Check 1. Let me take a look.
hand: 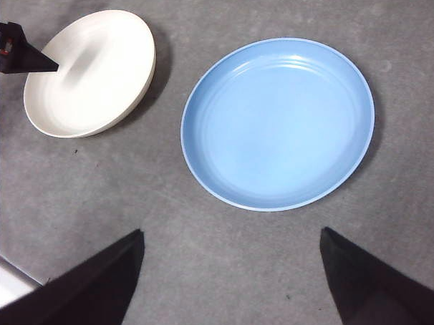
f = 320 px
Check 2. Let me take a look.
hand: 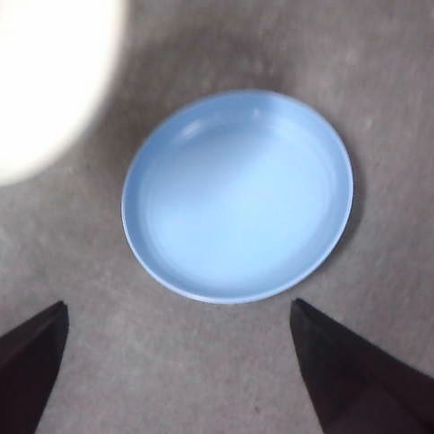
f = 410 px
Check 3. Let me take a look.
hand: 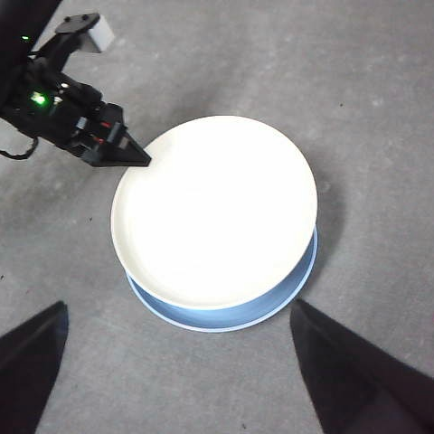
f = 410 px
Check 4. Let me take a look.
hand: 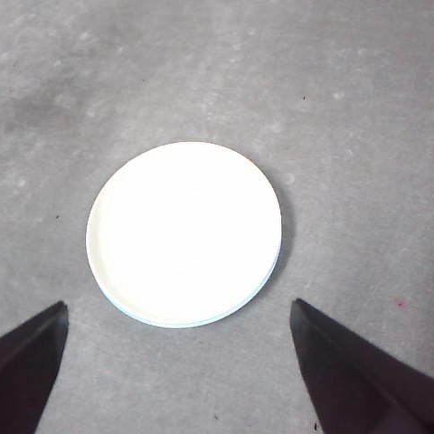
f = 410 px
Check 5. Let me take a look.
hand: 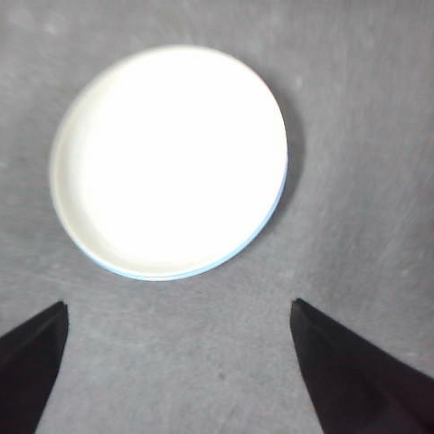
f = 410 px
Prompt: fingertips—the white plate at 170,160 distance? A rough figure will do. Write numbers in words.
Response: Ten inches.

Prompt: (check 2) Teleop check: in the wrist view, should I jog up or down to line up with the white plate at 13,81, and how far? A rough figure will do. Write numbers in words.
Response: Two inches up.

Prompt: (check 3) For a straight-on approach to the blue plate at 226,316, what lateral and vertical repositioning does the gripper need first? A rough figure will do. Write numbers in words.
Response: Two inches to the right, six inches down.

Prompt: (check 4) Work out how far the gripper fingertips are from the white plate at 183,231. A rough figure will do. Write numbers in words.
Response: Thirteen inches.

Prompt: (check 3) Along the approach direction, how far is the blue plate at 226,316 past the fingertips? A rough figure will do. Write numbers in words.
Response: Nine inches.

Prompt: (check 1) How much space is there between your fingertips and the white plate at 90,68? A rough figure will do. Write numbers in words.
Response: Seventeen inches.

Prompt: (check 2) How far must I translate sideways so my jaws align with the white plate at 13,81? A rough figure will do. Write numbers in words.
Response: Five inches to the left.

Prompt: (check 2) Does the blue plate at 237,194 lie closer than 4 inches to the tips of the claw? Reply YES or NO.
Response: NO.

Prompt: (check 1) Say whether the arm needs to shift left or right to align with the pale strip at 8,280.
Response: Left.

